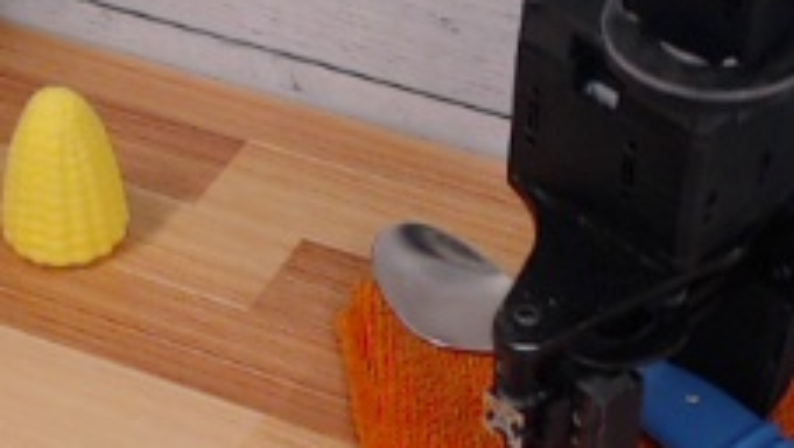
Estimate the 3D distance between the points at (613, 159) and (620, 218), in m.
0.013
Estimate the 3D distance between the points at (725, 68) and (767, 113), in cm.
2.3
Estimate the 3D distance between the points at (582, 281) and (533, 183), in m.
0.031
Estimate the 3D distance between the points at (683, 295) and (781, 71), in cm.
6.5
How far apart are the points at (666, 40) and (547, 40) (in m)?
0.027
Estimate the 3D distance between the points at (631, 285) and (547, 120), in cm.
3.8
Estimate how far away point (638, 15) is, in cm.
38.9
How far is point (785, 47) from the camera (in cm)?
38.6
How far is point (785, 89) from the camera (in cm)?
38.2
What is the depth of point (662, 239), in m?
0.412
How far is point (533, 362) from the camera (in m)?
0.407
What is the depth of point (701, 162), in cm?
39.5
